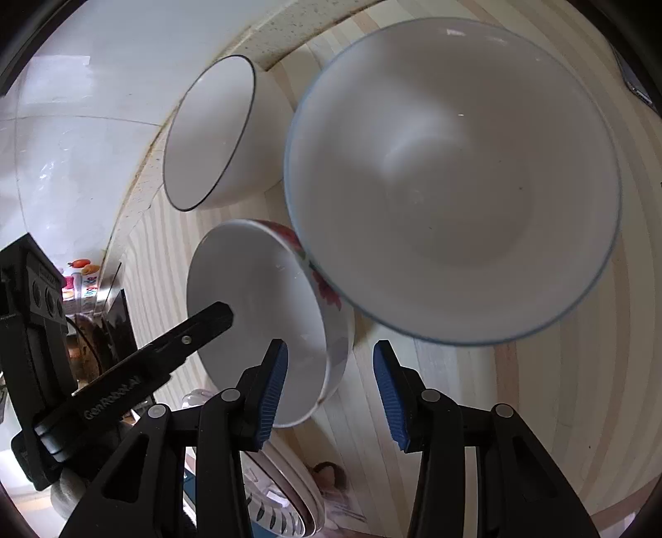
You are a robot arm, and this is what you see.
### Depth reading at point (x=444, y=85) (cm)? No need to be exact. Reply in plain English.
Somewhere near 9 cm.

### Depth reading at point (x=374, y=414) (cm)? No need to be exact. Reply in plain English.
Somewhere near 14 cm.

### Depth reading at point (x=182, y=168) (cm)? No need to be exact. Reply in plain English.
Somewhere near 17 cm.

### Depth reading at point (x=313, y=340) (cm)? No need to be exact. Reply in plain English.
Somewhere near 15 cm.

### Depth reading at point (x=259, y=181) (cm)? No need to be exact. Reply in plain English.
Somewhere near 14 cm.

